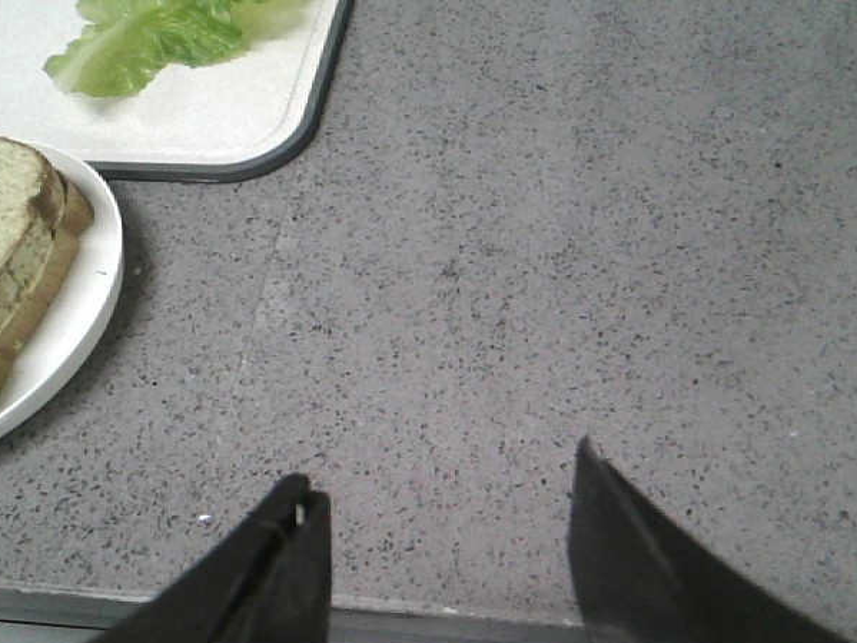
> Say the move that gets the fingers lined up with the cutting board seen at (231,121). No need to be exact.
Left 111 millimetres, up 41 millimetres.
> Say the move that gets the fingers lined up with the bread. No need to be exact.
Left 172 millimetres, up 10 millimetres.
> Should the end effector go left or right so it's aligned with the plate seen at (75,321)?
Left.
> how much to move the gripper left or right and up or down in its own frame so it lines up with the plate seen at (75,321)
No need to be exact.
Left 160 millimetres, down 36 millimetres.
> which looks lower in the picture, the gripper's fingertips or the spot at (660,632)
The spot at (660,632).
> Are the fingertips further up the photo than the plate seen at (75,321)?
No.
